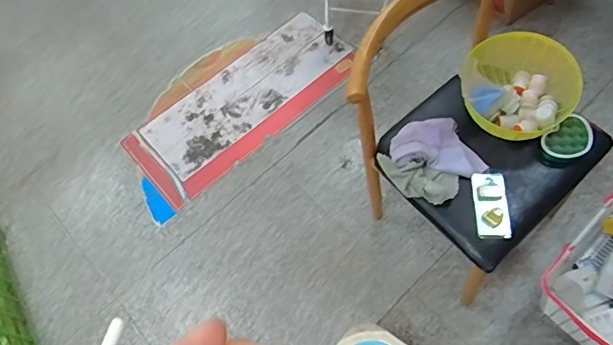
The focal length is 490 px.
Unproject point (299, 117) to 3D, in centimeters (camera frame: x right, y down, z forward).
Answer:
(-2.1, -19.2, 173.7)

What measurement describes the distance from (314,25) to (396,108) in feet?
1.63

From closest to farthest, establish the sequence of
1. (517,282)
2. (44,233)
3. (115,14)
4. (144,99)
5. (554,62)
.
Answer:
(554,62), (517,282), (44,233), (144,99), (115,14)

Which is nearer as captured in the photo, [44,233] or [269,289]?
[269,289]

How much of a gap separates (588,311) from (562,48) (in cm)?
63.7

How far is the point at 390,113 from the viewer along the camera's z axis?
171.6 cm

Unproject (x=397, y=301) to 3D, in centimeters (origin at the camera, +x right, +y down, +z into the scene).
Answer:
(25.7, 36.3, 137.5)

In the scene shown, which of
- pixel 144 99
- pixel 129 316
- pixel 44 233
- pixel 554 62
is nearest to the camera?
pixel 554 62

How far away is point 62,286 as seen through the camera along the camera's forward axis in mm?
1582

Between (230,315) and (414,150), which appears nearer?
(414,150)

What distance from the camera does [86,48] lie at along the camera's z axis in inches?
80.59

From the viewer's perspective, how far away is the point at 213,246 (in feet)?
5.04

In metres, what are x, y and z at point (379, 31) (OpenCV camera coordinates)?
(0.138, -0.265, 0.917)

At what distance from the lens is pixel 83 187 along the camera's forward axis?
5.677 ft

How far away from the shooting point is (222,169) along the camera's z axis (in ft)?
5.57

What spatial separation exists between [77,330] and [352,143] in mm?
1003

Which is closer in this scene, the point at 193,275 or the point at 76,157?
the point at 193,275

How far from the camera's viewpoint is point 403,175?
1.07 meters

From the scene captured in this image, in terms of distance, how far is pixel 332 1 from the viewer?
181.9 cm

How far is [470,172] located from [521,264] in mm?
465

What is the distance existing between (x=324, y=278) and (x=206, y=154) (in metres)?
0.61

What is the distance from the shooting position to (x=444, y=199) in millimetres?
1028

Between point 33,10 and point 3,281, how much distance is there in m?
1.19
